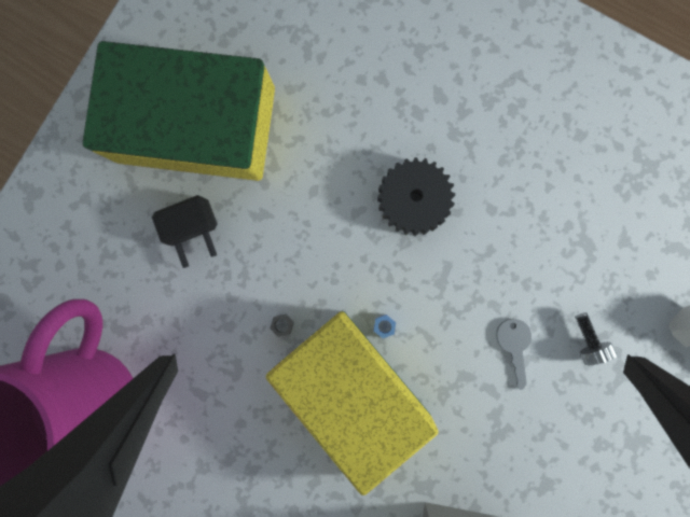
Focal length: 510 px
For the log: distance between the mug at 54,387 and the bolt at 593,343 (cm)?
29.7cm
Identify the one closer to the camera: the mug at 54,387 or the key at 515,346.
the mug
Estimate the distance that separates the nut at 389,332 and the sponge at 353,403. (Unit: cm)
5.2cm
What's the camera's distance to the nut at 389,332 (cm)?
31.7cm
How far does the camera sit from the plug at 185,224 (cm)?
31.6cm
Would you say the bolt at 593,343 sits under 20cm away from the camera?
no
